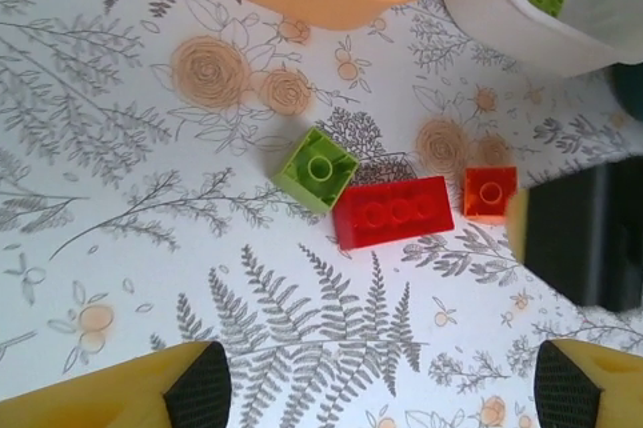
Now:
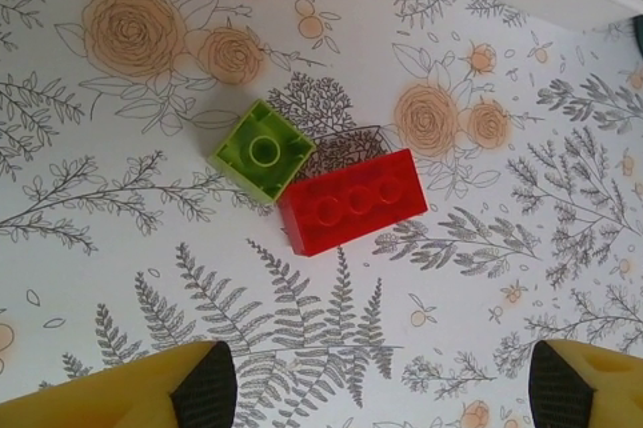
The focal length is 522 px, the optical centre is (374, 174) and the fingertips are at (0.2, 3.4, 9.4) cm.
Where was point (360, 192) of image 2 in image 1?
[401, 204]
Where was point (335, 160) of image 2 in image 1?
[369, 180]
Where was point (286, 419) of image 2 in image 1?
[331, 403]
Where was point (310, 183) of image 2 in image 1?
[361, 191]
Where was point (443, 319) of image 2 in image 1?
[462, 320]
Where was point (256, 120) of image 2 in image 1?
[311, 143]
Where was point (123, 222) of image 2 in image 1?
[200, 225]
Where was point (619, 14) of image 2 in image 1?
[599, 62]
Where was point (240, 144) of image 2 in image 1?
[299, 163]
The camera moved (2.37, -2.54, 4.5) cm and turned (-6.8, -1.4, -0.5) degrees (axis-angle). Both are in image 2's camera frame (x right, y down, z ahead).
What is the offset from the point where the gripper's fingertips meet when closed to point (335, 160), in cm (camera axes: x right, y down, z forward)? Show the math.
In image 1: (369, 180)
Lens distortion: small
Corrected for the turn = (369, 180) rotated by (6.8, 1.4, 0.5) degrees = (382, 118)
Parallax in x = 382 - 335 = 47 px
Pixels from centre = 382 - 374 = 8 px
Depth = (focal length * move right - pixels from centre * move ahead) / parallax = (522 * 2.37 - 8 * 4.5) / 47 = (1237.14 - 36) / 47 = 1201.14 / 47 = 25.6 cm
Right of the camera = (x - centre x) * depth / focal length = (335 - 374) * 25.6 / 522 = -1.9 cm
Down from the camera = (y - centre y) * depth / focal length = (160 - 174) * 25.6 / 522 = -0.7 cm
Offset = (right, down, depth) - fingertips = (-1.9, -0.7, 25.6) - (0.2, 3.4, 9.4) = (-2.1, -4.1, 16.2) cm
Would the fingertips close on that exact spot? no
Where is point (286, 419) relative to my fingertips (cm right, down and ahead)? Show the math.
In image 1: (331, 403)
Lens distortion: small
Corrected for the turn = (331, 403) rotated by (6.8, 1.4, 0.5) degrees = (344, 332)
Parallax in y = 332 - 419 = -87 px
Pixels from centre = 332 - 174 = 158 px
Depth = (focal length * move down - pixels from centre * move ahead) / parallax = (522 * (-2.54) - 158 * 4.5) / (-87) = (-1325.88 - 711) / (-87) = -2036.88 / (-87) = 23.4 cm
Right of the camera = (x - centre x) * depth / focal length = (286 - 374) * 23.4 / 522 = -3.9 cm
Down from the camera = (y - centre y) * depth / focal length = (419 - 174) * 23.4 / 522 = 11.0 cm
Offset = (right, down, depth) - fingertips = (-3.9, 11.0, 23.4) - (0.2, 3.4, 9.4) = (-4.1, 7.6, 14.0) cm
Would the fingertips close on that exact spot? no
